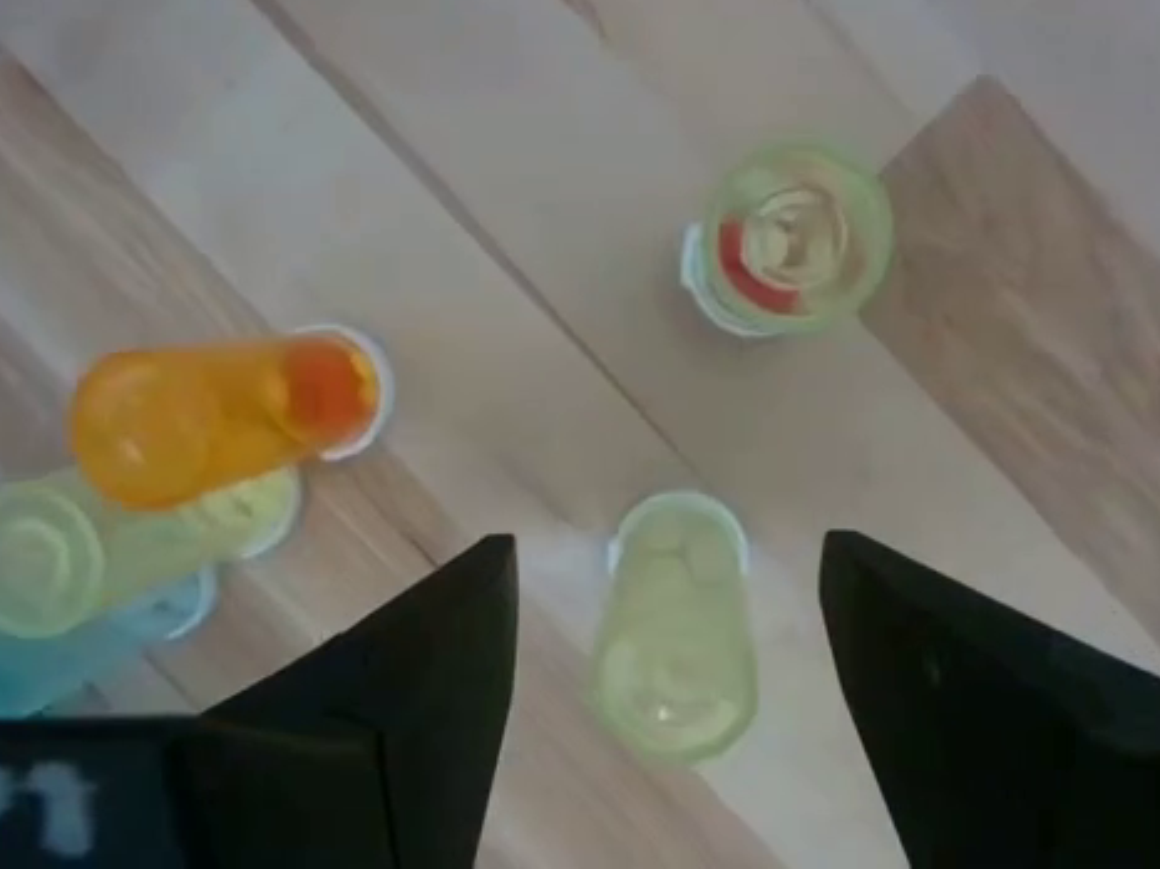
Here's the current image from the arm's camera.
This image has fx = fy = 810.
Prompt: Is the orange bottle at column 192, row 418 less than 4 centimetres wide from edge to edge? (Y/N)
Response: Y

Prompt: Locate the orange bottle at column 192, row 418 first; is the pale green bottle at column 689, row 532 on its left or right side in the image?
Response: Right

